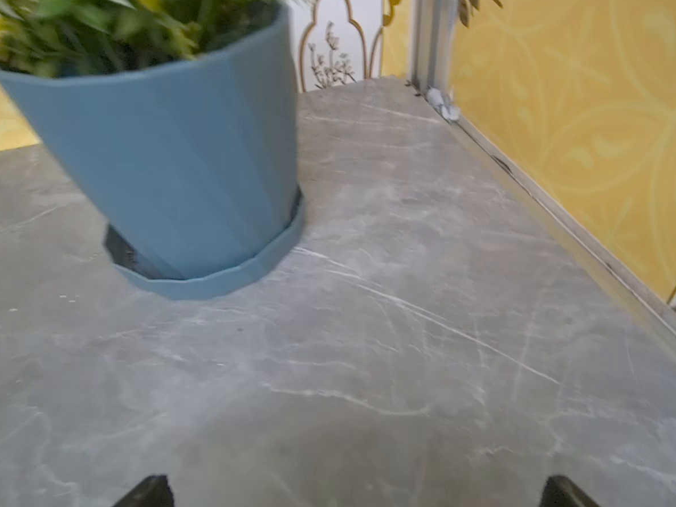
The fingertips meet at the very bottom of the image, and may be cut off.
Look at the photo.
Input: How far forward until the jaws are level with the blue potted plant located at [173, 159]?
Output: 11.2 cm forward.
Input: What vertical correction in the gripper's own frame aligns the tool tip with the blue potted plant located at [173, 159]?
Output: The gripper should go 5.5 cm up.
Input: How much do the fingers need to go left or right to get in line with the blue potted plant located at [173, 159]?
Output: It's 7.9 cm left.
